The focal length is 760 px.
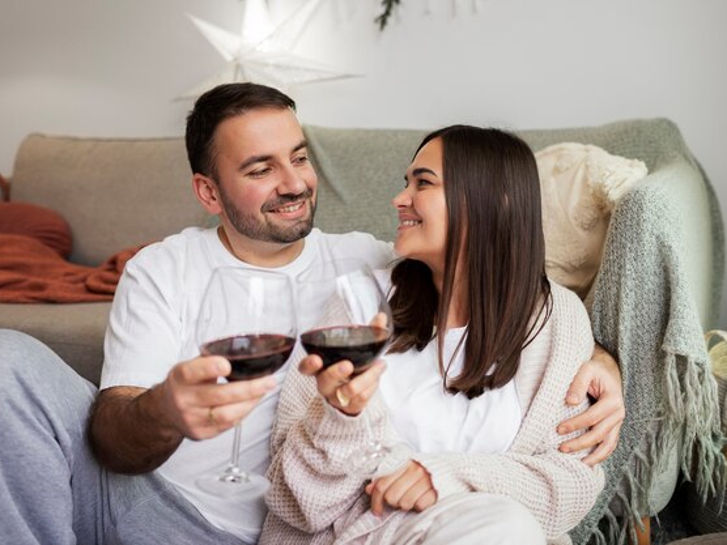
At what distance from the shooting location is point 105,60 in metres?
3.27

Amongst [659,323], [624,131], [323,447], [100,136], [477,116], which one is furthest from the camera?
[100,136]

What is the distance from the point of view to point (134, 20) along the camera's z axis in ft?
10.4

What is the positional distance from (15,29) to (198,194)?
2.42m

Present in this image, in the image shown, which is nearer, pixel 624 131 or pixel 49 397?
pixel 49 397

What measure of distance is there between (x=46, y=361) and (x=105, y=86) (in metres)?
2.45

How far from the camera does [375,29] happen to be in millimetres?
2634

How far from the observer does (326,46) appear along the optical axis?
108 inches

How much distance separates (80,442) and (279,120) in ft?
2.21

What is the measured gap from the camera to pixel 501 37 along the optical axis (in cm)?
245

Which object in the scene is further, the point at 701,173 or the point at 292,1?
the point at 292,1

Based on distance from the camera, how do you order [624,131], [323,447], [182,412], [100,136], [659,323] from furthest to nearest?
[100,136] > [624,131] > [659,323] > [323,447] > [182,412]

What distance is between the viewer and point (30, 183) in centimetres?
297

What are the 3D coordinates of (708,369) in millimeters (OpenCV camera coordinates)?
(606, 170, 1328)

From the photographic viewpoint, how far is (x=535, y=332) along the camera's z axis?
1272 millimetres

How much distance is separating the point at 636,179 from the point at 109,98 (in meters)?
2.44

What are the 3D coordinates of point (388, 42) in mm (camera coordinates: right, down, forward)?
(88, -793, 2622)

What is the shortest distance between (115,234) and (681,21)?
2023 mm

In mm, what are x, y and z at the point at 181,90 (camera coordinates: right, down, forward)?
(-747, -745, 3131)

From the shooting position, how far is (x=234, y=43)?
2.85 m

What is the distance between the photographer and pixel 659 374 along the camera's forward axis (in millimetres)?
1350

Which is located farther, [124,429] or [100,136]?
[100,136]

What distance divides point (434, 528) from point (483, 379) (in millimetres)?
307
